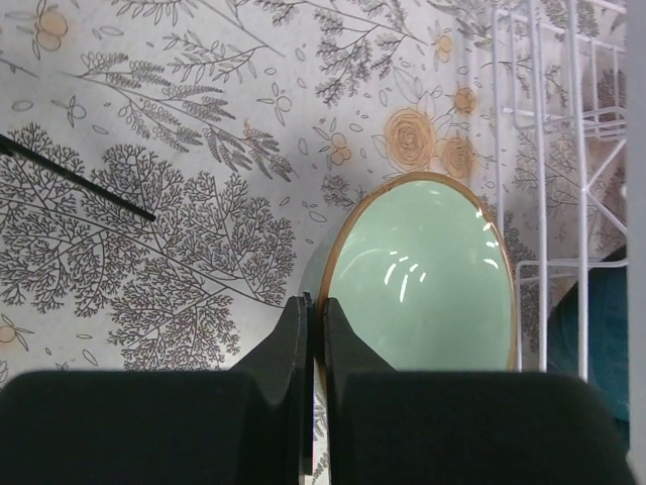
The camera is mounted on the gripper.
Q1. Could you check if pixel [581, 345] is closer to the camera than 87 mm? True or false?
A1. False

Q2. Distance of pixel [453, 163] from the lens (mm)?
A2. 285 mm

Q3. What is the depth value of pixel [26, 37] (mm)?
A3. 178 mm

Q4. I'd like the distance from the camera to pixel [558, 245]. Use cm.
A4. 34 cm

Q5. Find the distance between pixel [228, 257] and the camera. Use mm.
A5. 217 mm

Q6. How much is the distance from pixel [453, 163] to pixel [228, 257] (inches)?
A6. 6 in

